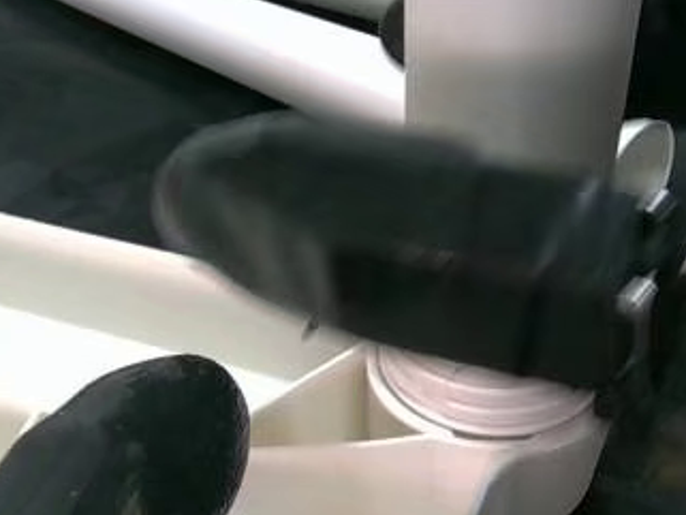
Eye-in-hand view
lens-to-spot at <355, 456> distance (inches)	6
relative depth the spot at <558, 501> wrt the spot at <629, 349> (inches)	3
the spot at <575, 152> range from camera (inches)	6
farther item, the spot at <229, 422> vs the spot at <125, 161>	spot at <125, 161>
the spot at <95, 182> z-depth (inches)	12
